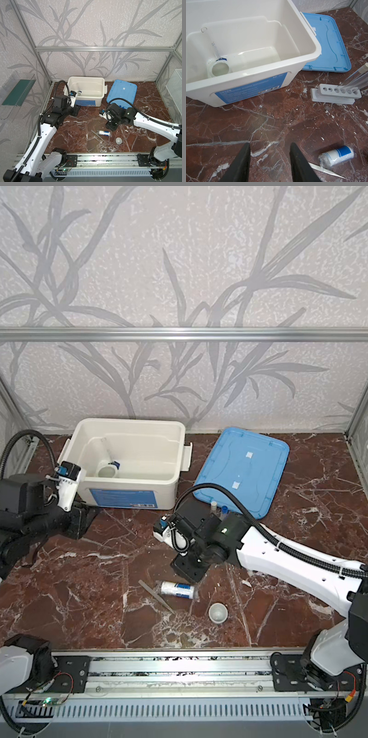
Q: I need the approach-axis distance from the fingertips to the white rack @ column 330, row 96. Measure in centimeters. Digits only.
A: 23
Q: Checking alignment with the white rack @ column 330, row 96: does the arm go left or right?
A: right
